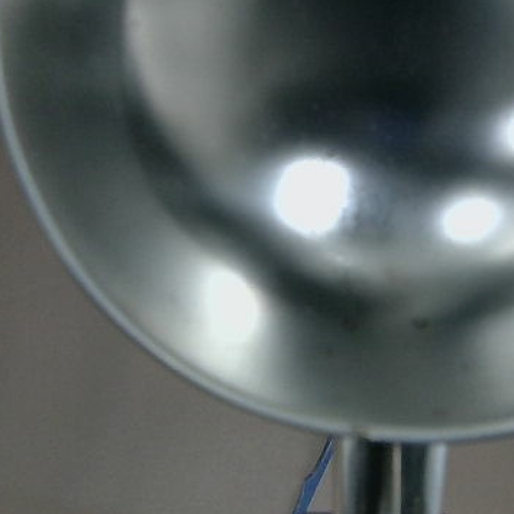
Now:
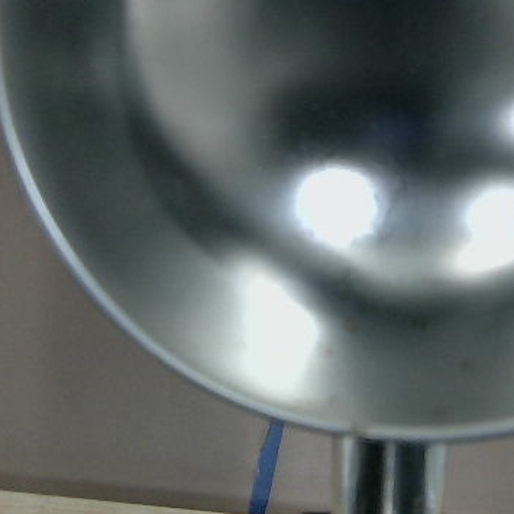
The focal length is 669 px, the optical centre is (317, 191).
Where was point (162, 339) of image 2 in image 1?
moved
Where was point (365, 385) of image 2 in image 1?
moved
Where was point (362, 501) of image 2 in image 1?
on the gripper
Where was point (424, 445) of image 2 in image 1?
on the gripper
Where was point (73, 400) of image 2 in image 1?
[124, 470]
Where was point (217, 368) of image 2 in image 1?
moved
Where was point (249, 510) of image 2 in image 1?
out of view
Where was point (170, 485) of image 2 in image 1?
out of view
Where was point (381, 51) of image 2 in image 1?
moved
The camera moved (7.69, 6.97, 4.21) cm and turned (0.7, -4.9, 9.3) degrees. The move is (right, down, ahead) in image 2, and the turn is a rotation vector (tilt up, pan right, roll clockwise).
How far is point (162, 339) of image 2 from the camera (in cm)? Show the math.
In image 1: it moved, so can't triangulate
Depth by eye ≈ 10.0 cm
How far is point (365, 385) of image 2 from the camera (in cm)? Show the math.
In image 1: it moved, so can't triangulate
Depth by eye ≈ 10.0 cm
